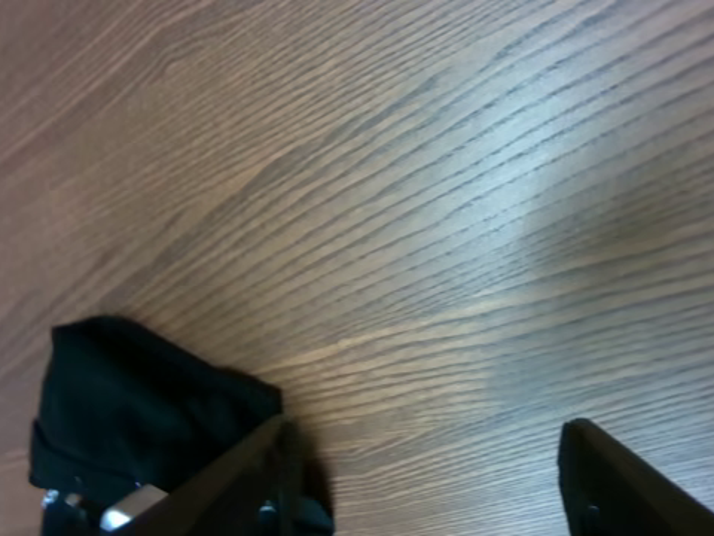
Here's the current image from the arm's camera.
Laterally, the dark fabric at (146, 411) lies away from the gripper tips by one hundred ninety-four millimetres to the left.
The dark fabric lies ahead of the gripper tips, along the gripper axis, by one hundred eighty-four millimetres.
